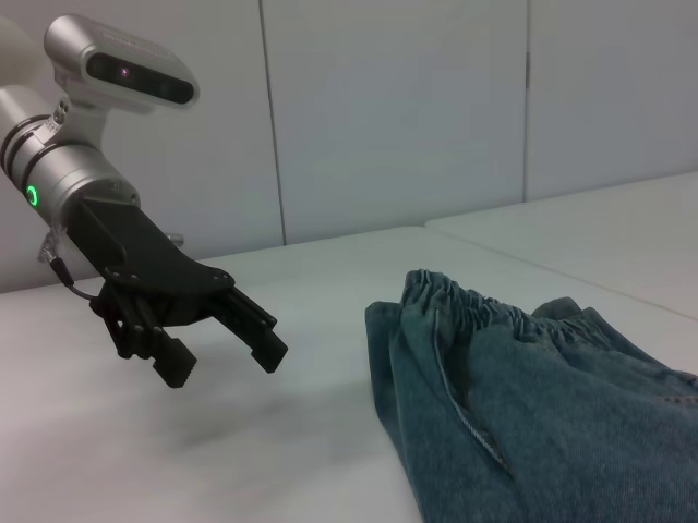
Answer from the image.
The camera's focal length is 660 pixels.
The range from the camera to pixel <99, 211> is 16.3 in.
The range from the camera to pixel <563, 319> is 21.1 in.
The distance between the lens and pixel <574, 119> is 39.7 in.
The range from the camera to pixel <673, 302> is 23.3 in.
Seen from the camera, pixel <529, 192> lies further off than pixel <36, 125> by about 22.5 in.
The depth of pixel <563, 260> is 28.6 in.
